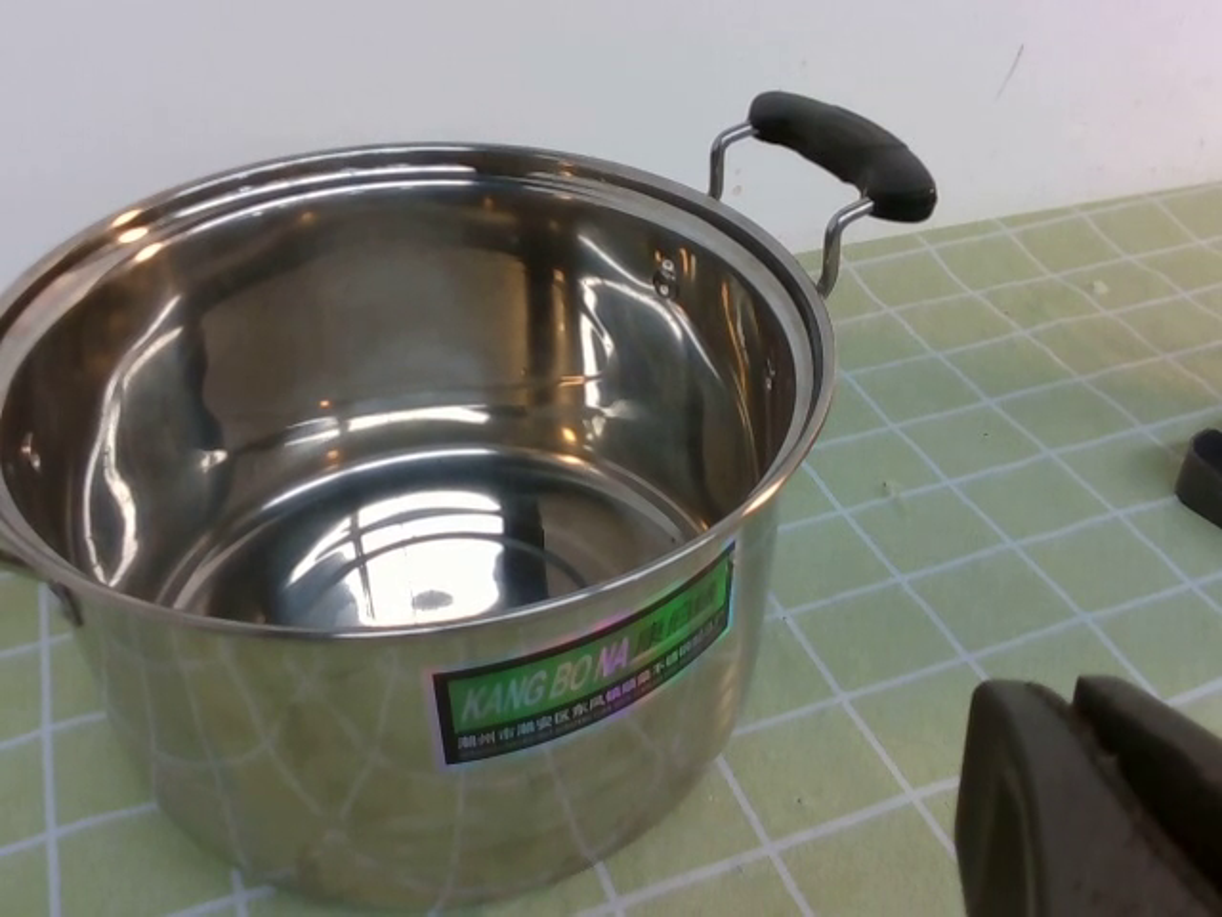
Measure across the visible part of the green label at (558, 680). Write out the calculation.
True span: about 7.7 cm
Edges: (441, 730), (728, 609)
Apparent span = sqrt((728 - 441)^2 + (730 - 609)^2) = 311 px
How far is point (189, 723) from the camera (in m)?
0.268
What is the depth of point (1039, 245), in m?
0.612
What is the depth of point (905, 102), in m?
0.565
